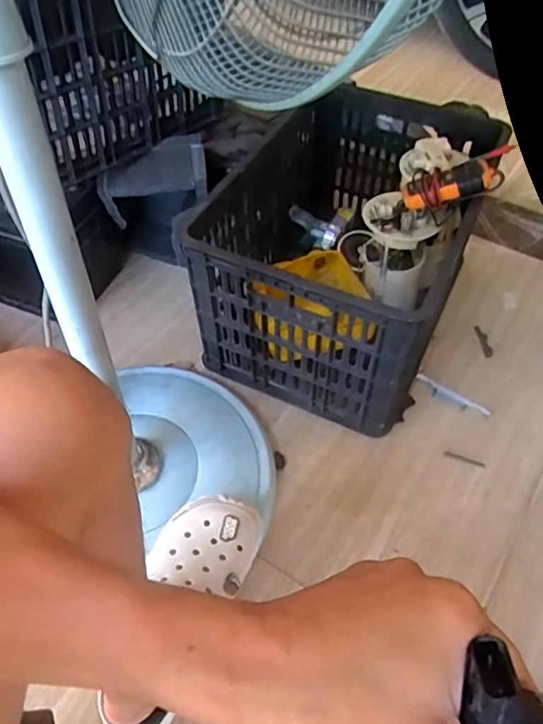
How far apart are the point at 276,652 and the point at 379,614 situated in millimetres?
41

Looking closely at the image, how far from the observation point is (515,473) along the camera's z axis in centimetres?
78.0

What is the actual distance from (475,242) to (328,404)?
504 mm

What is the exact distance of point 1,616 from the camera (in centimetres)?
20.6

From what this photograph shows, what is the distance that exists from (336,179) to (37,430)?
2.909ft

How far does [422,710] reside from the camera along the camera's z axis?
0.624 feet

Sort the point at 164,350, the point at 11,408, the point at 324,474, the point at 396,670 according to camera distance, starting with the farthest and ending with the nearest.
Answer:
1. the point at 164,350
2. the point at 324,474
3. the point at 11,408
4. the point at 396,670

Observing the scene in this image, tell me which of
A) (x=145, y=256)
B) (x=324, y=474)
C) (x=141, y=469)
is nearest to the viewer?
(x=141, y=469)

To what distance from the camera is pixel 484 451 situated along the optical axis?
2.633 feet

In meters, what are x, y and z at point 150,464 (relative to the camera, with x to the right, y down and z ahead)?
(-0.156, 0.133, 0.722)

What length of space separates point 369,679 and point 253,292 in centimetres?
56.1

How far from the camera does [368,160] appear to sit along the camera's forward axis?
3.315 feet

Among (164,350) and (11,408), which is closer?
(11,408)

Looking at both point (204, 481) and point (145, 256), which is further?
point (145, 256)

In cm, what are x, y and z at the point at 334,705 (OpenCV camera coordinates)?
(2.1, 11.5, 18.6)

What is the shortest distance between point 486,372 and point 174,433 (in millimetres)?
496

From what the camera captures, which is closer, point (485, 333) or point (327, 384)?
point (327, 384)

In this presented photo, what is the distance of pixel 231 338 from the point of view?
2.682 feet

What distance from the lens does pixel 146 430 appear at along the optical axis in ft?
2.583

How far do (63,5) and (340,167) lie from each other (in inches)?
20.79

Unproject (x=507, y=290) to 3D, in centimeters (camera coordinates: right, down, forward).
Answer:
(42.2, -12.8, 99.8)

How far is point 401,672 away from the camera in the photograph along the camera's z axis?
193mm

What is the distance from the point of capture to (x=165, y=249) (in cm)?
102.8
